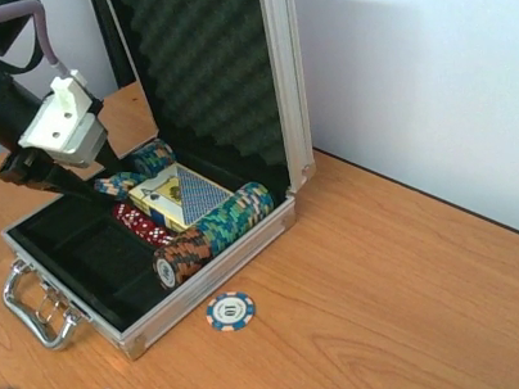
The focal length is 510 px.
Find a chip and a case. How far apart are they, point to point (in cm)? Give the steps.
Chip: pixel (231, 310), depth: about 42.0 cm
Case: pixel (206, 25), depth: about 39.3 cm
Gap in the image plane: about 22.7 cm
Depth gap = 42.0 - 39.3 = 2.7 cm
Straight-line distance = sqrt(gap in the image plane^2 + depth gap^2) = sqrt(22.7^2 + 2.7^2) = 22.9 cm
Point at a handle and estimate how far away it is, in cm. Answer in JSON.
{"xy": [54, 342], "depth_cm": 40.8}
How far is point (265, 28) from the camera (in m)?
0.356
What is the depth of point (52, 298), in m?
0.453
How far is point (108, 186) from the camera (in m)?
0.512
